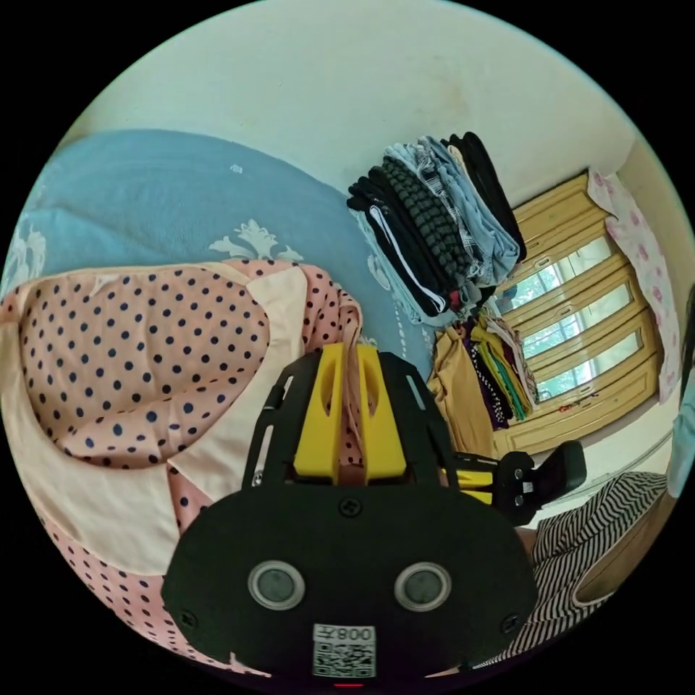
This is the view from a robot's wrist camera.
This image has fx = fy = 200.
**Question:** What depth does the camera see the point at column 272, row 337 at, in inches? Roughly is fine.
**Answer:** Close to 8 inches.

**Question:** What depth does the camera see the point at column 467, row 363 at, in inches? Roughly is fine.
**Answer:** Close to 25 inches.

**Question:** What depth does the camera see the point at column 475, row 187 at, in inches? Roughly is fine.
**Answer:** Close to 13 inches.

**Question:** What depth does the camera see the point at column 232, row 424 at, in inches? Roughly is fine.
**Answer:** Close to 6 inches.

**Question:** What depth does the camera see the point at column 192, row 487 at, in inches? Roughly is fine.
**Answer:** Close to 4 inches.

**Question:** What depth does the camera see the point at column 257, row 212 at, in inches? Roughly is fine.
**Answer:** Close to 10 inches.

